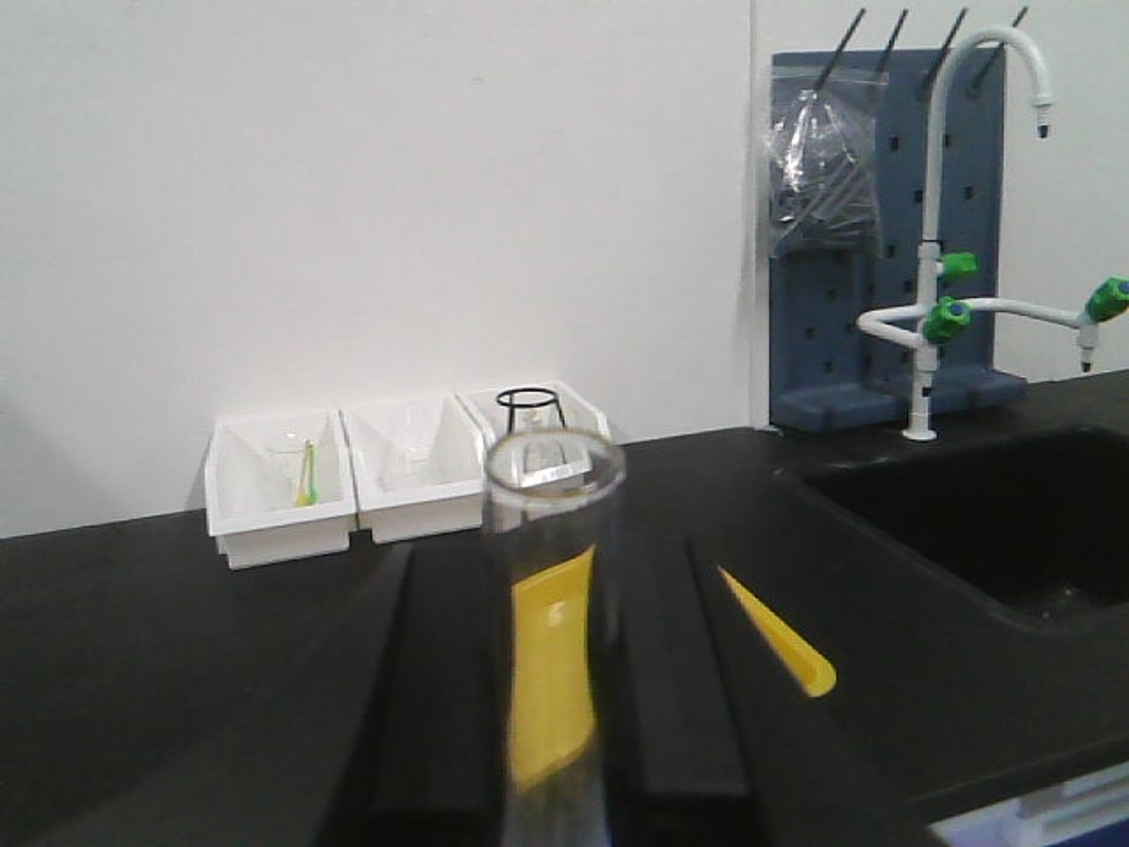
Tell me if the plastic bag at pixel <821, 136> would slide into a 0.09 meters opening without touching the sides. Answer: no
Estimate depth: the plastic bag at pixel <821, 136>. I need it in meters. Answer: 1.2 meters
